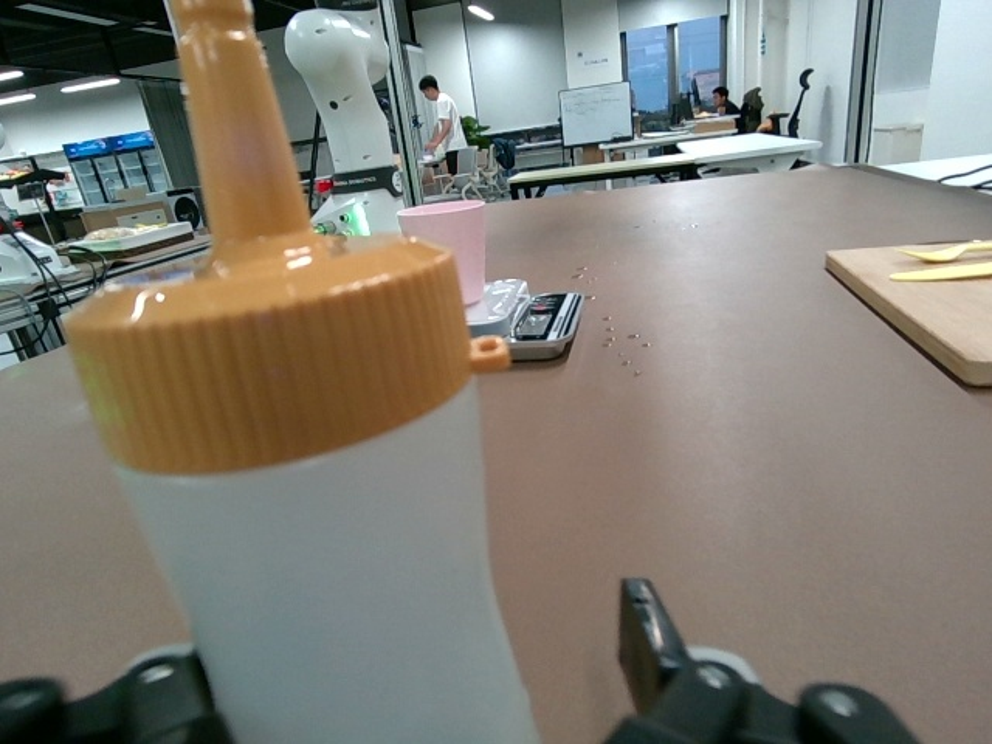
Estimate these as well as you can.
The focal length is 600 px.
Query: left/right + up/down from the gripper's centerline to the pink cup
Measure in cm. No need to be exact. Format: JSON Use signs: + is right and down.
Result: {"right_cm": -2, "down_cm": -14}
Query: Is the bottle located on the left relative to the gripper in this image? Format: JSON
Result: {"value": true}
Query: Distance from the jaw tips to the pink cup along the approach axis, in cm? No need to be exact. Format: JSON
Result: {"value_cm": 36}
